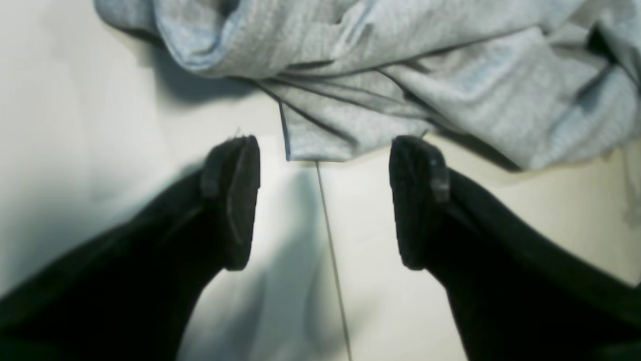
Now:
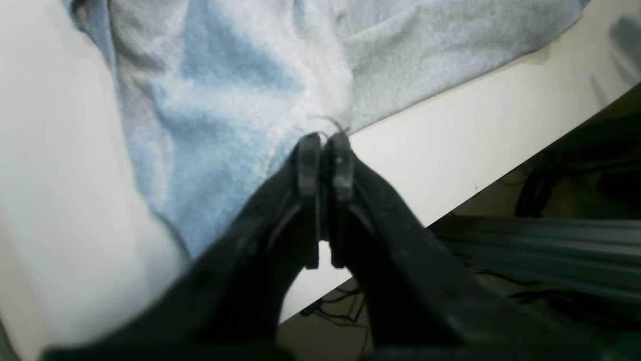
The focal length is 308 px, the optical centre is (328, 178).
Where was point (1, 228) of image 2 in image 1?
out of view
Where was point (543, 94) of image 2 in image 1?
[596, 230]
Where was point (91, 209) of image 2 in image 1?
out of view
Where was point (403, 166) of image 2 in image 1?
[432, 305]
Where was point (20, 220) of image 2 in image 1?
out of view
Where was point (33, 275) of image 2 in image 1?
out of view
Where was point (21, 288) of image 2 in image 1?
out of view
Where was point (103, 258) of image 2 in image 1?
out of view
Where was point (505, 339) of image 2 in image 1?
on the gripper
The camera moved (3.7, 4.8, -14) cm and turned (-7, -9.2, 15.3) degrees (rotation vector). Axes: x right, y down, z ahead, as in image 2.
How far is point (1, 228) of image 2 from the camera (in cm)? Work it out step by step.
In image 1: out of view, so can't triangulate
Depth ≈ 23.3 cm
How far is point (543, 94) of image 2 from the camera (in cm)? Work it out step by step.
In image 1: (596, 230)
Lens distortion: small
With the camera's turn undone = (596, 230) rotated by (7, 9.2, -15.3) degrees = (698, 105)
Parallax in x = 698 - 543 = 155 px
Pixels from centre = 698 - 328 = 370 px
Depth = (focal length * move right - pixels from centre * move ahead) / parallax = (308 * 3.7 - 370 * (-14)) / 155 = (1139.6 - (-5180)) / 155 = 6319.6 / 155 = 40.8 cm
